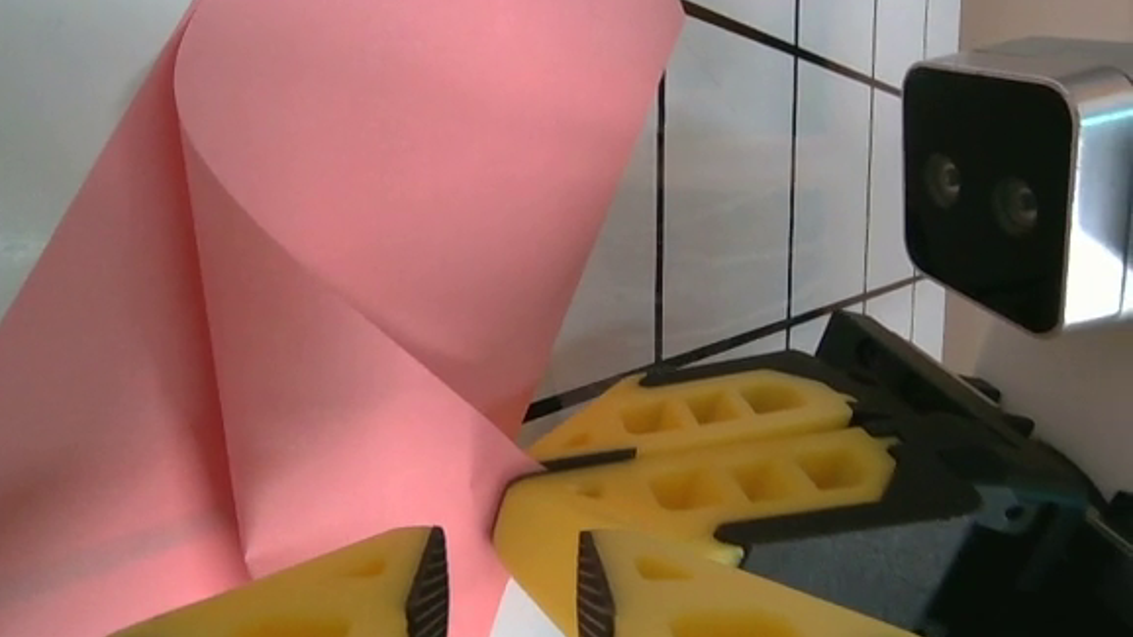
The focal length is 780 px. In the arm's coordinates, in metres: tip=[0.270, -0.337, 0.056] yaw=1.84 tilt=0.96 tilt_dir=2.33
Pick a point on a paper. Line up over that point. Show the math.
Paper: at (273, 343)
Where the gripper would land: (292, 488)
Error right in the picture: about -0.003 m
Error up in the picture: about 0.024 m
Picture right, in the arm's axes = (cos(yaw), sin(yaw)) = (cos(1.84), sin(1.84)) = (-0.266, 0.964)
Picture up, in the arm's axes = (-sin(yaw), cos(yaw)) = (-0.964, -0.266)
Move = error right * picture right + error up * picture up = -0.003 * (-0.266, 0.964) + 0.024 * (-0.964, -0.266) = (-0.022, -0.009) m
Target = tip + move = (0.270, -0.337) + (-0.022, -0.009) = (0.248, -0.346) m
Distance to move = sqrt((-0.022)^2 + (-0.009)^2) = 0.024 m
Already lined up (within 0.02 m)? 0.024 >= 0.02, so no
